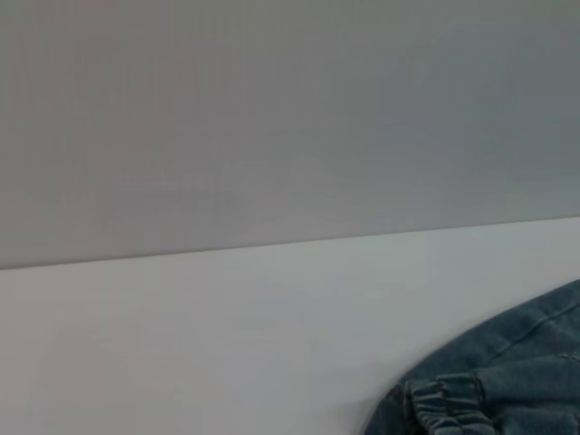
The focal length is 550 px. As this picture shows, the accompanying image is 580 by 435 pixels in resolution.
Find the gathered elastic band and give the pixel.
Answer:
(449, 409)

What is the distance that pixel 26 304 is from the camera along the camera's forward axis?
1.223 feet

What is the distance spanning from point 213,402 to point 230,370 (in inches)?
0.98

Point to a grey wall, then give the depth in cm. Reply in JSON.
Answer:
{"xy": [290, 109], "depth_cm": 35.9}

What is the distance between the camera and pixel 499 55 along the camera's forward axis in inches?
14.78

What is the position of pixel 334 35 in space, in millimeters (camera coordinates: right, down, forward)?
(31, -111, 333)

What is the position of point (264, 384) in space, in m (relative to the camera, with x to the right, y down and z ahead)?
(-0.012, 0.102, 0.344)

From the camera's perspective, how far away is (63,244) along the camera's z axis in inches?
15.36

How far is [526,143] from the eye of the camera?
439 millimetres

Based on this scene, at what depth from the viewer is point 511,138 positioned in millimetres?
431

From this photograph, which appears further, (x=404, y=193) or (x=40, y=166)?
(x=404, y=193)

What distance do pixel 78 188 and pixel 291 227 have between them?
0.159 m

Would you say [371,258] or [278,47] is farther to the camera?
[371,258]

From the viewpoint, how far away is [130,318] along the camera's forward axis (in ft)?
1.219

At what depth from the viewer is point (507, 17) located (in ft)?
1.173

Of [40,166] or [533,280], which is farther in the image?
[533,280]

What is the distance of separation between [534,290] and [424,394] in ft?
0.567

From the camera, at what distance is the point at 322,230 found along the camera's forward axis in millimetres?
444

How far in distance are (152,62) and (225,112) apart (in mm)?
54
